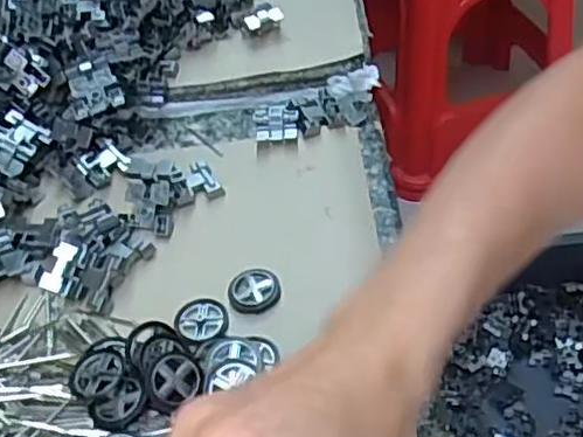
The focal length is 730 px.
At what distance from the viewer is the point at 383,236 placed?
1.356ft

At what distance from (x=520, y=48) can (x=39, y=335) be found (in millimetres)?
1296

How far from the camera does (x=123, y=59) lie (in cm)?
49.3

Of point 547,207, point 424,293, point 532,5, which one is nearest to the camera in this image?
point 424,293

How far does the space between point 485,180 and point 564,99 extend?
0.223 feet

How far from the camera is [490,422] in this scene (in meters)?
0.930

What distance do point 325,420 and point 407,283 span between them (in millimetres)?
66

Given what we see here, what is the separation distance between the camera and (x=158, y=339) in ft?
1.170

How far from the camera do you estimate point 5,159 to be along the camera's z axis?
46.2cm

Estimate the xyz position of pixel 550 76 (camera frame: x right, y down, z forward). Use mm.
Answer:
(123, -68, 339)

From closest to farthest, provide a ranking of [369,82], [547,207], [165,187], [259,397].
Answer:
[259,397]
[547,207]
[165,187]
[369,82]

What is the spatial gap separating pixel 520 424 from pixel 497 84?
85.4 centimetres

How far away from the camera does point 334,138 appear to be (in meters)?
0.476

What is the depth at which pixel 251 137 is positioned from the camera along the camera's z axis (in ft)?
1.604

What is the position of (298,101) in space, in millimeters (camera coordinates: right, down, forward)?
(5, -82, 506)

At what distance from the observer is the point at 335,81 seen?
19.70 inches

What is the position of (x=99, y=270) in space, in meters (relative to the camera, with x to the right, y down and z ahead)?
(-0.105, 0.028, 0.403)

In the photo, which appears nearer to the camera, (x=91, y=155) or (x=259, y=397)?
(x=259, y=397)

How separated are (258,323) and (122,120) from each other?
20.7 centimetres

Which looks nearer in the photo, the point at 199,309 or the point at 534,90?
the point at 534,90

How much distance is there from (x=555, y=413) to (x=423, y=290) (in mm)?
785

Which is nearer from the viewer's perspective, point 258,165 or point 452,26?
point 258,165

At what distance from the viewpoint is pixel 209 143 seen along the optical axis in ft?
1.612
